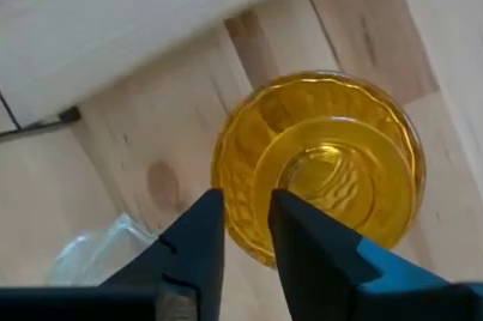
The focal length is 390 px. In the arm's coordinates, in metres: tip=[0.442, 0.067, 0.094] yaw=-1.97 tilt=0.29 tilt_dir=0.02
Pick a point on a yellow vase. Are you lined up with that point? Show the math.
Yellow vase: at (320, 171)
Where the gripper would land: (255, 196)
Gap right in the image ≈ 0.019 m
Gap up in the image ≈ 0.008 m
Image right, in the arm's axes = (cos(yaw), sin(yaw)) = (cos(-1.97), sin(-1.97)) = (-0.389, -0.921)
Image up, in the arm's axes = (-sin(yaw), cos(yaw)) = (0.921, -0.389)
Move = gap right · image right + gap up · image up = 0.019 · (-0.389, -0.921) + 0.008 · (0.921, -0.389) = (0.000, -0.021) m
Goal = tip + move = (0.442, 0.067) + (0.000, -0.021) = (0.442, 0.046) m
Distance to move = √(0.000² + (-0.021)²) = 0.021 m
Lined up (within 0.02 m)? 0.021 ≥ 0.02, so no
